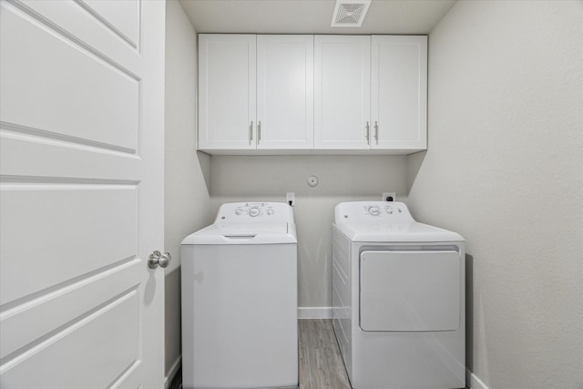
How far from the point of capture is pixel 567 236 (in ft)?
3.48

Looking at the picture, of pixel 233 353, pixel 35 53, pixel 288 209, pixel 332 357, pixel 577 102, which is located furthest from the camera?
pixel 288 209

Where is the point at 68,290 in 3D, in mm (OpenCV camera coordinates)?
(-520, 223, 631)

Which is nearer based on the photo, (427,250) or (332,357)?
(427,250)

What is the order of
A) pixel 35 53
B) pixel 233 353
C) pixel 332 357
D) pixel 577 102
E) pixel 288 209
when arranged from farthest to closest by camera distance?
pixel 288 209
pixel 332 357
pixel 233 353
pixel 577 102
pixel 35 53

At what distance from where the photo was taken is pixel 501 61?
4.50 ft

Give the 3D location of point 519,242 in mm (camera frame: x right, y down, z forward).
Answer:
(1070, 226, 1267)

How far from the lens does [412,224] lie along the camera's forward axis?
202 cm

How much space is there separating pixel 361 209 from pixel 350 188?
28 centimetres

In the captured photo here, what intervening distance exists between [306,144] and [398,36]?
1092 millimetres

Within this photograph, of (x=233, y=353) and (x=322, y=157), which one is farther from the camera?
(x=322, y=157)

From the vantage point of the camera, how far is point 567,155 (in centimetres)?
106

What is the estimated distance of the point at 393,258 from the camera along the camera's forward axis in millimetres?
1535

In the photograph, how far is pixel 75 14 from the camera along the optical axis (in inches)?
25.7

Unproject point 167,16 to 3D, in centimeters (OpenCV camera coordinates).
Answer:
(-71, -101, 154)

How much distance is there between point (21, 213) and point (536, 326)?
5.93 feet

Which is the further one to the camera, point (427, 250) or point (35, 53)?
point (427, 250)

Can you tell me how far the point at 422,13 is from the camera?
6.00 feet

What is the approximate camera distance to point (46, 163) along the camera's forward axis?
58 cm

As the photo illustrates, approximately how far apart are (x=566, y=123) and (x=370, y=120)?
1.18 m

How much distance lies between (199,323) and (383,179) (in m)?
1.87

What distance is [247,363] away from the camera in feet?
5.09

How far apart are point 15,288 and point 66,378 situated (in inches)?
10.8
